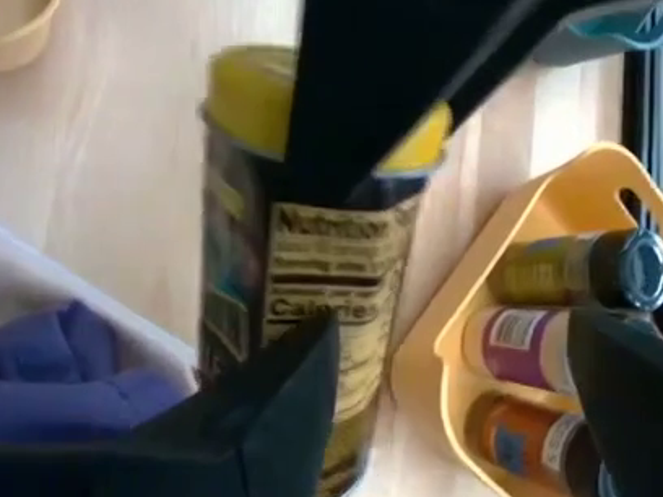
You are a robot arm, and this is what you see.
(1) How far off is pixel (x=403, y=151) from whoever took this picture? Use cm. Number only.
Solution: 8.8
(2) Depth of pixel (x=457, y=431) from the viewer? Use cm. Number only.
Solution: 32.6
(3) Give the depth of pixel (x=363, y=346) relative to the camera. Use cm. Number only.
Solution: 10.6
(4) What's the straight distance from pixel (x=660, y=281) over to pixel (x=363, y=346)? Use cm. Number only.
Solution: 21.9
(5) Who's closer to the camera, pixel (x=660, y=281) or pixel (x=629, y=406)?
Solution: pixel (x=629, y=406)
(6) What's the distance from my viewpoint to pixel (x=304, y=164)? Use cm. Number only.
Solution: 8.6
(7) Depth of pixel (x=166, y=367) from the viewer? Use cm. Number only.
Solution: 21.3
